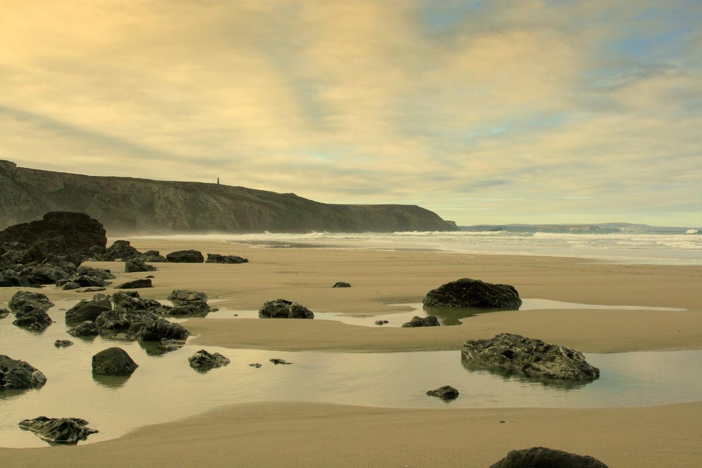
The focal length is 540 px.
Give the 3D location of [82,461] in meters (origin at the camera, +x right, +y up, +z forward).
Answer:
(-1.64, -1.39, 3.29)

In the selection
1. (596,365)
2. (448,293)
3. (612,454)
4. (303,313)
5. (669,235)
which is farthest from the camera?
(669,235)

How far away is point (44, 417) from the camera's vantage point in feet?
13.2

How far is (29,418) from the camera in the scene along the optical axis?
422cm

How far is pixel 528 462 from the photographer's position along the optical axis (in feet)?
8.55

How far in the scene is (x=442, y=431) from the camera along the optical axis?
3803 mm

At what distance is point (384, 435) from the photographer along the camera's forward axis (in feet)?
12.2

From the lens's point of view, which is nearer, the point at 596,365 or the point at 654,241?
the point at 596,365

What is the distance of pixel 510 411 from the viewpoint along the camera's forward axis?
171 inches

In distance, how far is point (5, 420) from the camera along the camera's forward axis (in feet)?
13.7

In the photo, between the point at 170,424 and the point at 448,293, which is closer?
the point at 170,424

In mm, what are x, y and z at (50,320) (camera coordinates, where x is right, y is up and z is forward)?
(-4832, -1394, 8688)

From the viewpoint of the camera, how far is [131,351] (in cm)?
670

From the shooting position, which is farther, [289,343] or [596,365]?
[289,343]

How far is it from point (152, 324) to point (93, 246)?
2064 centimetres

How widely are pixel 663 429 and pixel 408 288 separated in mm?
9503

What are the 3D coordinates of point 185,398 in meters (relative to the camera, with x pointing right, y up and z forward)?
(-1.46, -1.45, 4.74)

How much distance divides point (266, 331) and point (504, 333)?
10.9 ft

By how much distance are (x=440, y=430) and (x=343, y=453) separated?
2.58 feet

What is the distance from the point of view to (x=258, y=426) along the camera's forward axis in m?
3.99

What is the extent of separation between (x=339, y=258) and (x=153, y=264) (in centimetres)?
861

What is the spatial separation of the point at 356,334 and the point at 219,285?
732cm

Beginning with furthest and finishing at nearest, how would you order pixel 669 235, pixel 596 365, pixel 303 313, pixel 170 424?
pixel 669 235 > pixel 303 313 > pixel 596 365 > pixel 170 424
